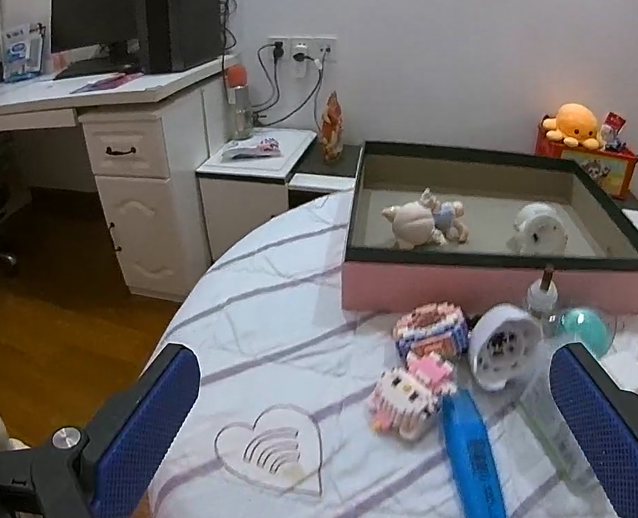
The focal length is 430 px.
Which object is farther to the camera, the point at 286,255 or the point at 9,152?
the point at 9,152

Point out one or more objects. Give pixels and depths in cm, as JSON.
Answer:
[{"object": "white cup", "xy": [503, 341], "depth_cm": 25.5}, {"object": "desk", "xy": [106, 129], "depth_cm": 106.3}, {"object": "pink box", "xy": [492, 284], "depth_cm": 31.0}, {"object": "blue marker", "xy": [475, 463], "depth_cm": 20.8}]

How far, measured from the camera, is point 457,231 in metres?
0.413

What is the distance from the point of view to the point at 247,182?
1.241 m

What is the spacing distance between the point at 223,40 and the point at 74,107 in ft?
1.884

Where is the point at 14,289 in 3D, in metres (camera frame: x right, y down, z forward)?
(-1.278, 0.155, 1.437)

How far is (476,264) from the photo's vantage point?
0.994ft

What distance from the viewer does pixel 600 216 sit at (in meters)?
0.391

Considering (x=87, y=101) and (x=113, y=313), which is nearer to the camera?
(x=87, y=101)

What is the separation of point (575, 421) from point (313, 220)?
38.6 cm

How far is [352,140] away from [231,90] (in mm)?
469

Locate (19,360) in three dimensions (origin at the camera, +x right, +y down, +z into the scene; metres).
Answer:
(-1.022, 0.360, 1.146)

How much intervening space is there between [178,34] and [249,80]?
386 mm

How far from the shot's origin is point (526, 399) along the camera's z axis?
242mm

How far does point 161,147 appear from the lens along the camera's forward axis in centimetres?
107.1

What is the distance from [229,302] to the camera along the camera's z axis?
34.4 cm

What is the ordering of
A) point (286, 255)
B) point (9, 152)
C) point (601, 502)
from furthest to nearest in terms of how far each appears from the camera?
point (9, 152) > point (286, 255) > point (601, 502)

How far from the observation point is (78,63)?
4.734 feet
